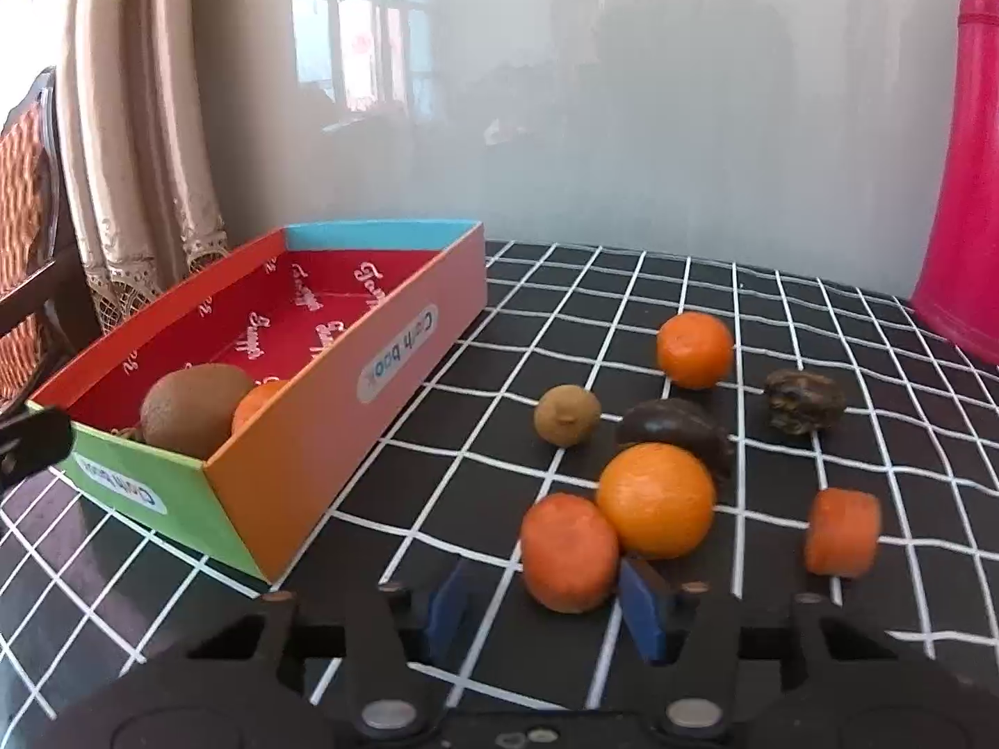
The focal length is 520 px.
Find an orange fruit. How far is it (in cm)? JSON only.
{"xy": [654, 492], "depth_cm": 15.9}
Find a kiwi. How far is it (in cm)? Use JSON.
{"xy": [187, 411], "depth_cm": 18.2}
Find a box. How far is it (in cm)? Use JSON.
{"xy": [295, 307], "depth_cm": 34.7}
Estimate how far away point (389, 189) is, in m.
0.493
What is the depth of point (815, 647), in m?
0.068
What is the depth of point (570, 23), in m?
0.348
